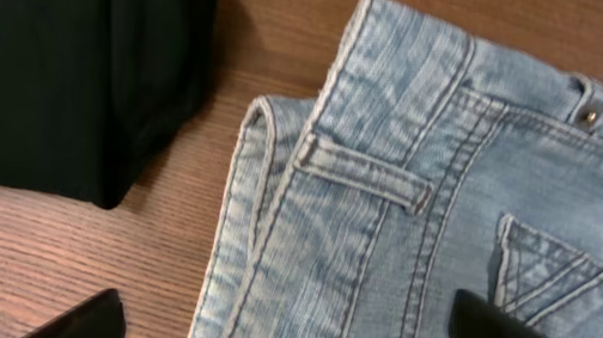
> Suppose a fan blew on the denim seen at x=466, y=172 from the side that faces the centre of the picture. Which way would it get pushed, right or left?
right
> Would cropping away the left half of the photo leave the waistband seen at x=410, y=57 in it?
yes
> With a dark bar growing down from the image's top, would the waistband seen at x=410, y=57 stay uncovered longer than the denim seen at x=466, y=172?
no
